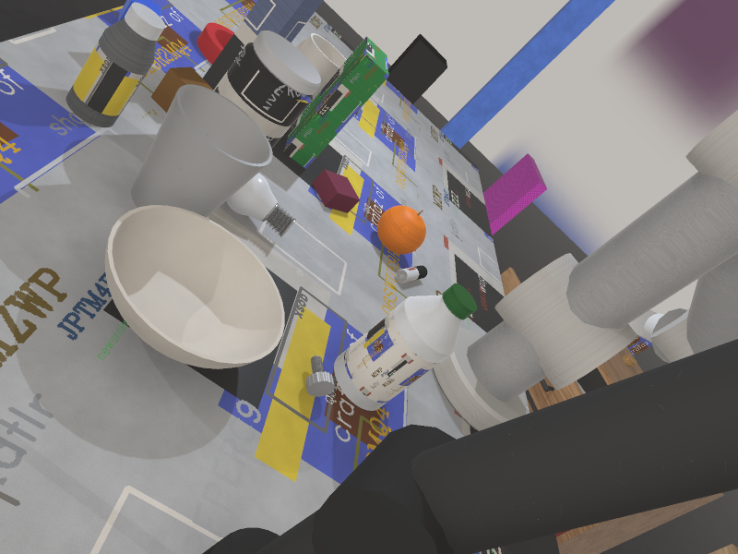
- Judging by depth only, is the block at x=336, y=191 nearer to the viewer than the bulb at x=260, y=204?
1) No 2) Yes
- 1)
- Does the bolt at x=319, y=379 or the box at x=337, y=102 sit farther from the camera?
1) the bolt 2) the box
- 2)
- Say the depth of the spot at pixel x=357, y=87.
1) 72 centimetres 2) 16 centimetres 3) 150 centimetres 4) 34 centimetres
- 1)
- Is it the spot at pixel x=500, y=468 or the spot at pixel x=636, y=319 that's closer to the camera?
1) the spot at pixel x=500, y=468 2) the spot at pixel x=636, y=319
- 1)
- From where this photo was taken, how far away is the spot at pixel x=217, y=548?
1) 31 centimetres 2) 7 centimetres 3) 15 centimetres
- 1)
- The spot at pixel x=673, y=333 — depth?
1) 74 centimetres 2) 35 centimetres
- 1)
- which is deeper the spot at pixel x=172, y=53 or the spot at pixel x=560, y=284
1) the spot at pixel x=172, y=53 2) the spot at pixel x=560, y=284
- 1)
